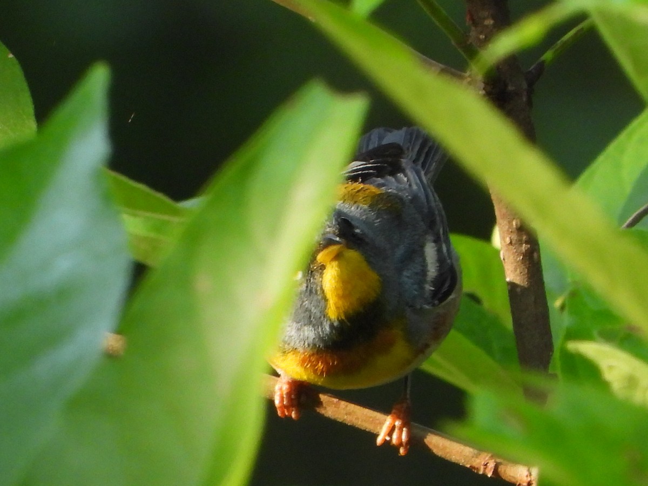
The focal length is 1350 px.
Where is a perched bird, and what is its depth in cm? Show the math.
Pixel: (375, 281)
Edges: (295, 418), (417, 130)
Size in pixels = √((417 − 295)² + (418 − 130)²) = 313 px
True size ≈ 7.5 cm
Distance from the camera = focal length × true size / size in pixels = 1350 × 7.5 / 313 = 32.3 cm
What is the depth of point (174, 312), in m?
0.145
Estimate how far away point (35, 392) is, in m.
0.146
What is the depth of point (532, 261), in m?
0.225
